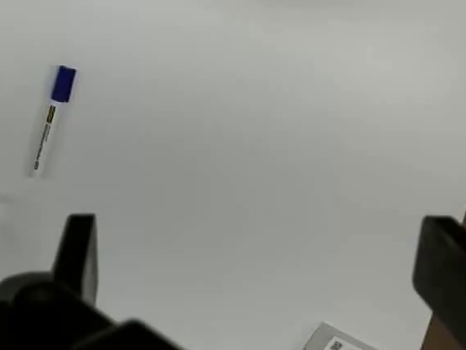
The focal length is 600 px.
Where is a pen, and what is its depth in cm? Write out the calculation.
Pixel: (67, 74)
Edges: (38, 176), (68, 68)
Apparent size = √((68 - 38)² + (176 - 68)²) = 112 px
True size ≈ 12.8 cm
Distance = focal length · true size / apparent size = 600 · 12.8 / 112 = 68.6 cm
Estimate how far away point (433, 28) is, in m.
0.719
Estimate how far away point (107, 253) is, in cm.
73.3
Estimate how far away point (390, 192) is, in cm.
78.3
